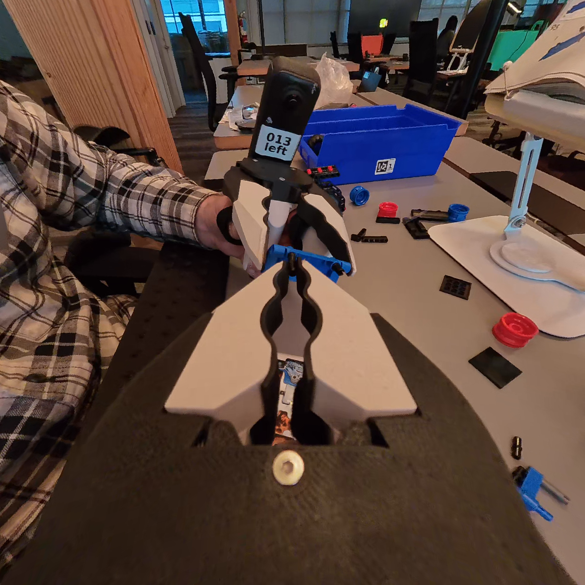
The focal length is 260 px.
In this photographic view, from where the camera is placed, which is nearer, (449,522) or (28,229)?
(449,522)

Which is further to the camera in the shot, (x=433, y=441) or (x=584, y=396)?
(x=584, y=396)

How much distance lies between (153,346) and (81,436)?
0.083 meters

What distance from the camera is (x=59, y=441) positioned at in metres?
0.215

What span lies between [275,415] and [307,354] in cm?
16.9

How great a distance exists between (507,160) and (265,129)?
0.693 metres

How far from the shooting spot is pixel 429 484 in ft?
0.158

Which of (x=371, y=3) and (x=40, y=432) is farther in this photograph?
(x=371, y=3)

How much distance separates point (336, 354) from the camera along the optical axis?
3.10 inches

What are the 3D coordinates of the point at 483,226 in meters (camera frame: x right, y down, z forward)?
(0.307, -0.108, 0.418)

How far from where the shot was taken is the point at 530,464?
19.6 centimetres

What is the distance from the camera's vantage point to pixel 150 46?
3862 millimetres

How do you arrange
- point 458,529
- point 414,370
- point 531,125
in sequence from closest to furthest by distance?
point 458,529 < point 414,370 < point 531,125

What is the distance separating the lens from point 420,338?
10.88 inches

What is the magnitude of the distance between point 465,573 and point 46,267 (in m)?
0.357

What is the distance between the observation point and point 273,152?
0.259 m

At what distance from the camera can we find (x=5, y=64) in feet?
7.429

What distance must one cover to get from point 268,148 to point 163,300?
0.657 feet

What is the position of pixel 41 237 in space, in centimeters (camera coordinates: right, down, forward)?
(-24.1, -5.3, 24.7)

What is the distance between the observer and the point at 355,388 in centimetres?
6.9

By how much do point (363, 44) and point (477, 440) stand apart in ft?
21.444

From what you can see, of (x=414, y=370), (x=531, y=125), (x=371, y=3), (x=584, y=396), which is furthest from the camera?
(x=371, y=3)

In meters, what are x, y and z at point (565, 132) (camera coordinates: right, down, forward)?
(0.263, -0.155, 0.249)
